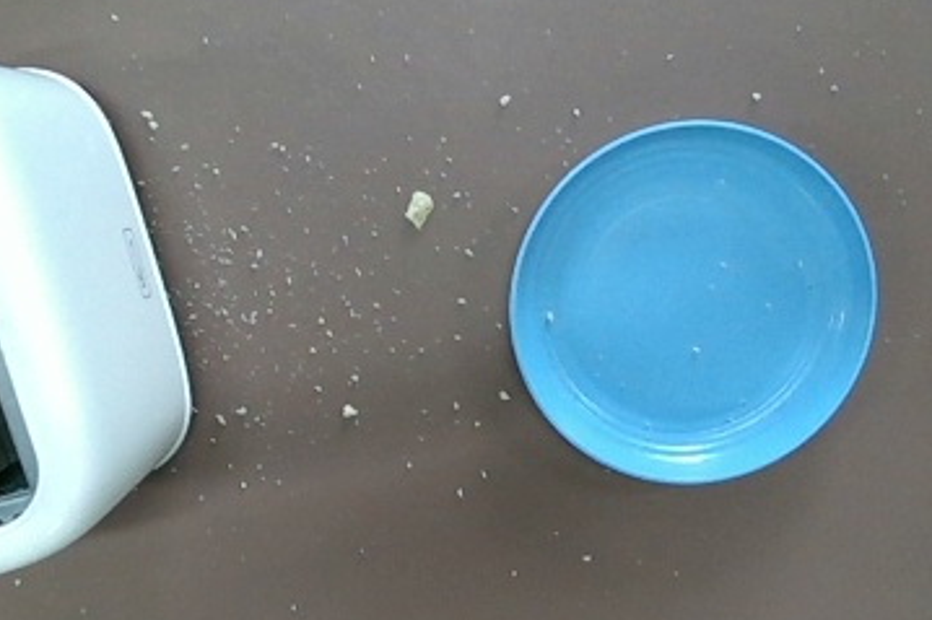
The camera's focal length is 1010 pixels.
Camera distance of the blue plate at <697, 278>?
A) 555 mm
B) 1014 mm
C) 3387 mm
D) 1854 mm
A
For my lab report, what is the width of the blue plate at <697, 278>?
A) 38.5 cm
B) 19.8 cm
B
